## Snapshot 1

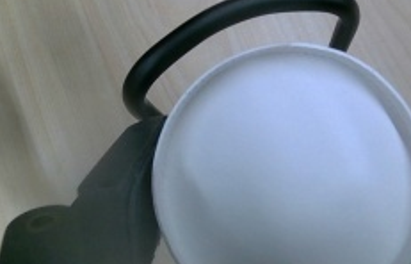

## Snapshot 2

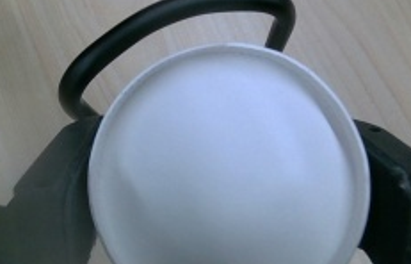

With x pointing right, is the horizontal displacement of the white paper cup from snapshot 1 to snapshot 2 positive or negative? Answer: negative
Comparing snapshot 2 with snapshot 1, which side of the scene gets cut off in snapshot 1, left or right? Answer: right
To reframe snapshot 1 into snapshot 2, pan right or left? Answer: right
